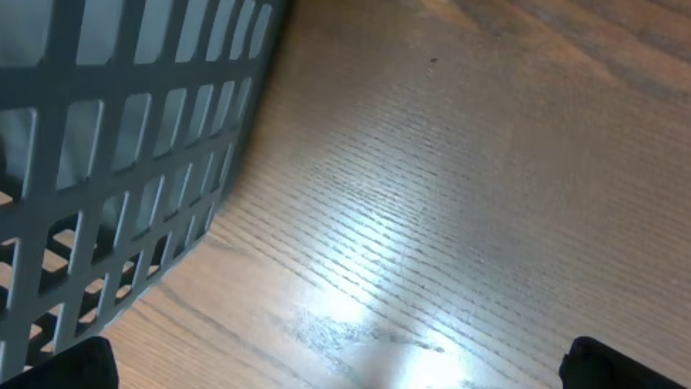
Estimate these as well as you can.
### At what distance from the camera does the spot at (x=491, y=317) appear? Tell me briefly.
The range from the camera to the spot at (x=491, y=317) is 11.0 in.

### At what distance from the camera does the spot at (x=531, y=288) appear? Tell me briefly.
The range from the camera to the spot at (x=531, y=288) is 10.6 in.

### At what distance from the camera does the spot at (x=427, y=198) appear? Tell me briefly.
The range from the camera to the spot at (x=427, y=198) is 10.8 in.

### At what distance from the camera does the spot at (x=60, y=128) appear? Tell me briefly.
The range from the camera to the spot at (x=60, y=128) is 4.5 in.

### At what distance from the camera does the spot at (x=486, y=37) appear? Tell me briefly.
The range from the camera to the spot at (x=486, y=37) is 9.6 in.

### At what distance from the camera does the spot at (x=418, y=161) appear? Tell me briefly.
The range from the camera to the spot at (x=418, y=161) is 10.6 in.

